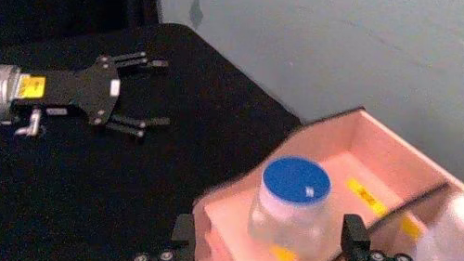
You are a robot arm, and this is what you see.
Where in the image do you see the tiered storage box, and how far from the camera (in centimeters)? (237, 213), 31.9 centimeters
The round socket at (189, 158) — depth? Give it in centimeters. No round socket in this image
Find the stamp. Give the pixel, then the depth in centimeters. Not found
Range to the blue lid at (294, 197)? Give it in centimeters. 25.0 centimeters
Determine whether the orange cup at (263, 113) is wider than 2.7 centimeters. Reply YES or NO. Not in the image
